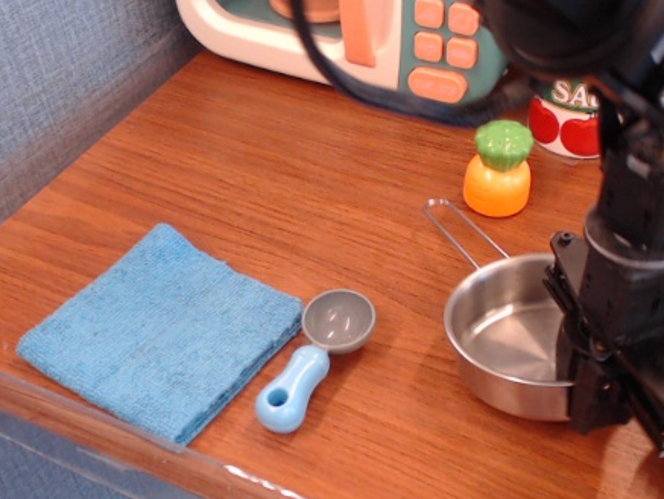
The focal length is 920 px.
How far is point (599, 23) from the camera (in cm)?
21.2
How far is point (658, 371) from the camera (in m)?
0.345
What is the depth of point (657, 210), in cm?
30.7
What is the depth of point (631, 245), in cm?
32.5
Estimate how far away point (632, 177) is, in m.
0.308
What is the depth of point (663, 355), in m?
0.350
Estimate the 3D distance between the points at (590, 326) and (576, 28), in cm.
17.3
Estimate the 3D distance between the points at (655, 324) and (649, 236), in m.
0.051
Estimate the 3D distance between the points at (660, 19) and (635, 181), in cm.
10.1
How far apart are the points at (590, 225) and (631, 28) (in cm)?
12.6
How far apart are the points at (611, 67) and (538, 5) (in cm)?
3.3
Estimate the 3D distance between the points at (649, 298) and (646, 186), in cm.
5.2
